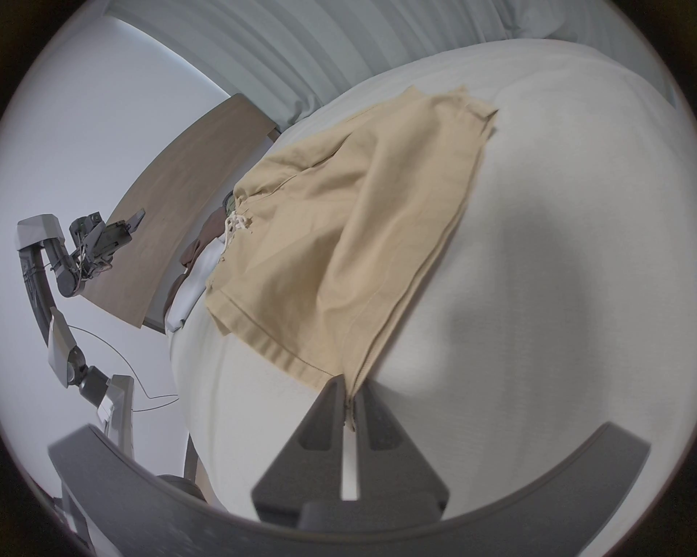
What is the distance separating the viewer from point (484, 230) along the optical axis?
0.084 m

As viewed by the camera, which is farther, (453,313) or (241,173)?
(241,173)

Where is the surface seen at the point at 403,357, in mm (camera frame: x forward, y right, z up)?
(84, 27, -37)

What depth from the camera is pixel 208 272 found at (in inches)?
14.78

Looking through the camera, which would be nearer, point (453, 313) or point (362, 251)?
point (453, 313)

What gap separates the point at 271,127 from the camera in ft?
3.427

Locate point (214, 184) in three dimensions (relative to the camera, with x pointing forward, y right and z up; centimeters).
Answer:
(84.4, -74.0, 53.5)

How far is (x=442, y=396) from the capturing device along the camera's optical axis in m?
0.067

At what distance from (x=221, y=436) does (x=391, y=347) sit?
0.198m

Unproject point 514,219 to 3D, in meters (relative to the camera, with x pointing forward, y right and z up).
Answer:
(0.076, 0.087, 0.032)

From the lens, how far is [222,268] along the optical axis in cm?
29.1

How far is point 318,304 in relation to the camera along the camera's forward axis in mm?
124

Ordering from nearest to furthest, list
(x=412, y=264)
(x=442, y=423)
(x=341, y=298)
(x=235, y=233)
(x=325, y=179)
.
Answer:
1. (x=442, y=423)
2. (x=412, y=264)
3. (x=341, y=298)
4. (x=325, y=179)
5. (x=235, y=233)

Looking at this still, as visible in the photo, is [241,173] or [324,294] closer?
[324,294]

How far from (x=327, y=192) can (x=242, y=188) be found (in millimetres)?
255

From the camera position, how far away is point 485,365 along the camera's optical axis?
63 millimetres

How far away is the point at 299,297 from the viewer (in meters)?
0.121

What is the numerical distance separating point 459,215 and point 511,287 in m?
0.048

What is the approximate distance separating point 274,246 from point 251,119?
1406mm

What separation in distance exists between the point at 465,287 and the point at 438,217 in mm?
43

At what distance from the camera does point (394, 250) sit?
10.7cm

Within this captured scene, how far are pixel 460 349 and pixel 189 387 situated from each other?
0.357 meters

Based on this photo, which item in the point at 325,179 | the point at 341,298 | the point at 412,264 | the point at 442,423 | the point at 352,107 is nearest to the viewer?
the point at 442,423
